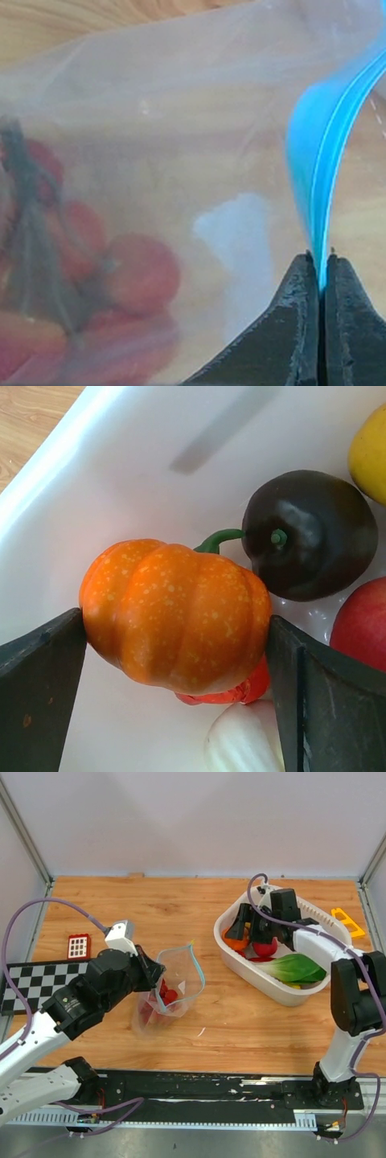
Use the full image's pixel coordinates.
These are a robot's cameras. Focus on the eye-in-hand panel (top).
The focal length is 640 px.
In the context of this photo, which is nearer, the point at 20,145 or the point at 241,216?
the point at 20,145

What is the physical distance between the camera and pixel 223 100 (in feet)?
1.329

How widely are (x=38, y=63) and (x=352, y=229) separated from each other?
21.5cm

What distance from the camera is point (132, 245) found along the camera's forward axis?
1.197ft

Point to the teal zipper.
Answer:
(341, 124)

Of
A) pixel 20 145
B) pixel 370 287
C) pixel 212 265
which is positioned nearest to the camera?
pixel 20 145

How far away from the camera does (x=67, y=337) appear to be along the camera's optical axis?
33.4 centimetres

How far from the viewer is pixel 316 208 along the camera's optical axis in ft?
0.446

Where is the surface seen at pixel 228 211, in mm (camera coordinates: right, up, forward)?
(23, -11, 397)

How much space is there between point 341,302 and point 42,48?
0.987 feet

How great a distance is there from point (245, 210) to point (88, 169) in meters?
0.096

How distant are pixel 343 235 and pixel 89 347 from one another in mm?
176

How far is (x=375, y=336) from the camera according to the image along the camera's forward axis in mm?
95

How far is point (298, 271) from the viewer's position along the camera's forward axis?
0.131 m

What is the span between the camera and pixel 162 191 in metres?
0.383

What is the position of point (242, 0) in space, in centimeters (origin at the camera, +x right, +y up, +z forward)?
(3.3, 12.6, 42.2)

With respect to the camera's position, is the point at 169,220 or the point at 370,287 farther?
the point at 370,287

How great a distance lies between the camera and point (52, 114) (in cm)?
37.0
